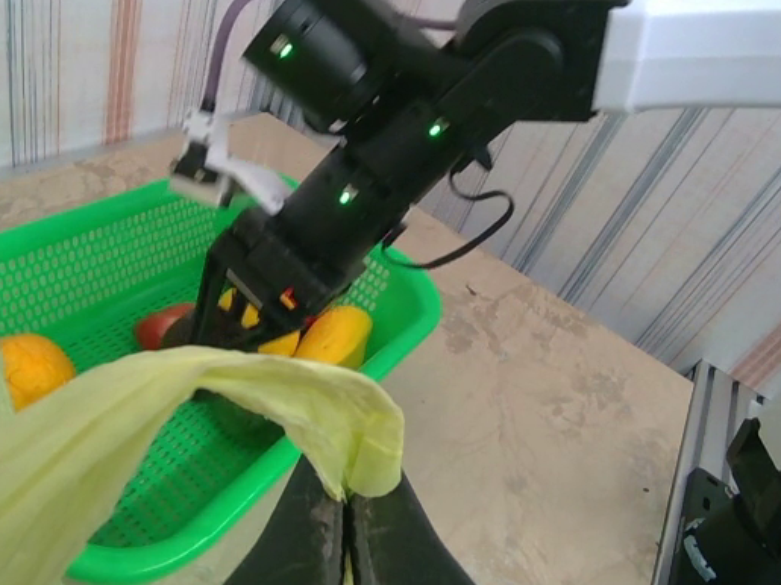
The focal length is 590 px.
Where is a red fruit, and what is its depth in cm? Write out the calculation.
Pixel: (149, 329)
Opposite edges: (140, 344), (175, 304)
Size in pixels = sqrt((175 - 140)^2 + (344 - 304)^2) = 53 px
Actual size ≈ 4.1 cm
Distance = focal length * actual size / size in pixels = 590 * 4.1 / 53 = 45.6 cm
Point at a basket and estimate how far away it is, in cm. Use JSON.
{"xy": [75, 275], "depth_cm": 46.9}
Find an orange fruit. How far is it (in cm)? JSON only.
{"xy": [37, 366], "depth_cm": 37.7}
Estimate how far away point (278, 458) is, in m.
0.35
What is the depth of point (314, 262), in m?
0.32
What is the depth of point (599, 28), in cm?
24.3
